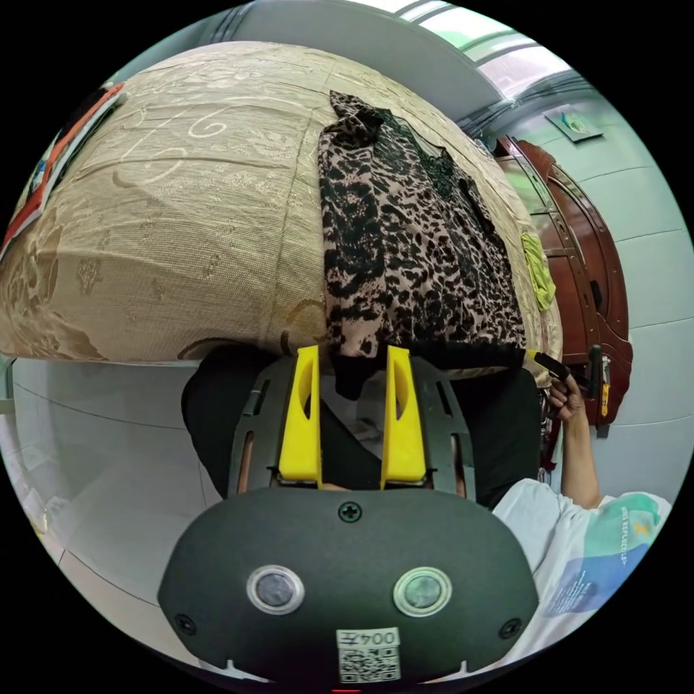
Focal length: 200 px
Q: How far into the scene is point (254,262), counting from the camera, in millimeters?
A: Estimated at 162 millimeters.
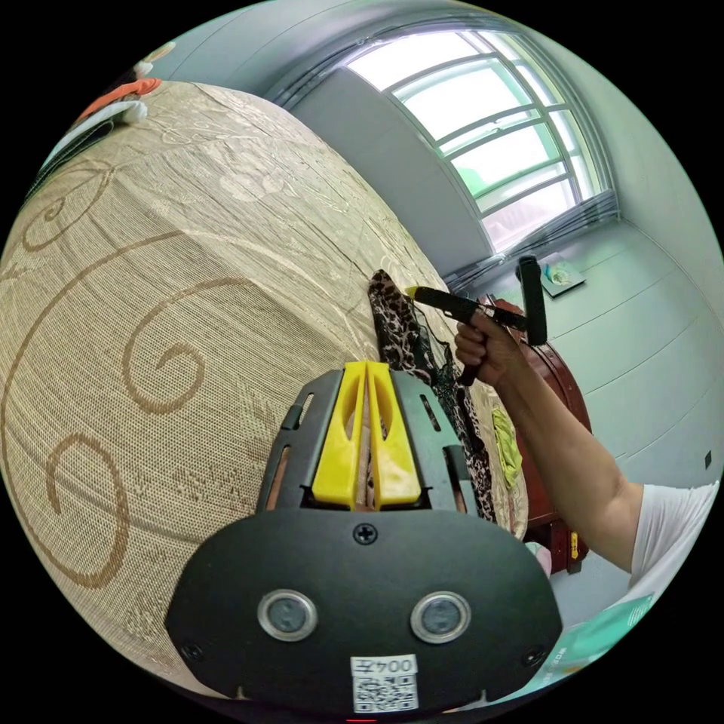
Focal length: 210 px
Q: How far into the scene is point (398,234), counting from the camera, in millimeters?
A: Estimated at 1001 millimeters.
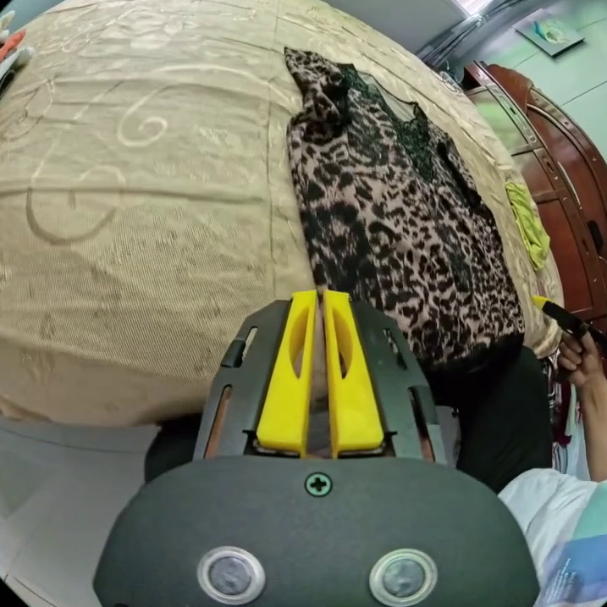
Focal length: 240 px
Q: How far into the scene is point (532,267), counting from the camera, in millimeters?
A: Estimated at 754 millimeters.
